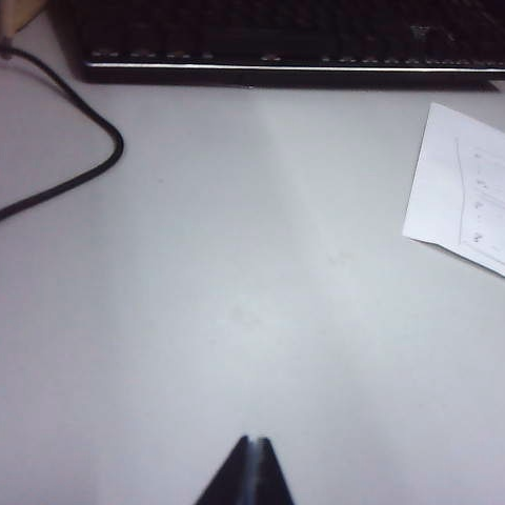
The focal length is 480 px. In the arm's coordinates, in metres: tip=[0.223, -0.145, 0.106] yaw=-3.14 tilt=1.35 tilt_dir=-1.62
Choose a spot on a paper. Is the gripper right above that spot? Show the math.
Paper: at (495, 199)
Where the gripper would land: below the image
Gap right in the image ≈ 0.176 m
Gap up in the image ≈ 0.254 m
Image right, in the arm's axes = (cos(yaw), sin(yaw)) = (cos(-3.14), sin(-3.14)) = (-1.000, -0.002)
Image up, in the arm's axes = (-sin(yaw), cos(yaw)) = (0.002, -1.000)
Move = gap right × image right + gap up × image up = 0.176 × (-1.000, -0.002) + 0.254 × (0.002, -1.000) = (-0.175, -0.254) m
Goal = tip + move = (0.223, -0.145) + (-0.175, -0.254) = (0.048, -0.399) m
Distance to move = √((-0.175)² + (-0.254)²) = 0.308 m
Lined up (within 0.02 m)? 0.308 ≥ 0.02, so no
